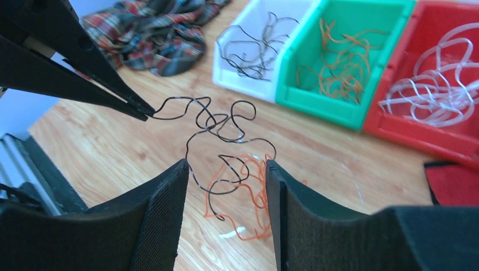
(1) how far left or right do the fingers have to go to be in line with the red tray at pixel (451, 142)
Use cm. Answer in a sentence.
Solution: Taken left-right from the claw, the red tray at pixel (451, 142) is located 22.6 cm right.
(2) How far does the hand have to reach forward to get level with the red tray at pixel (451, 142)? Use cm. Answer in a sentence.
Solution: Along the tool axis, the red tray at pixel (451, 142) sits beyond the tool tip by 7.2 cm.
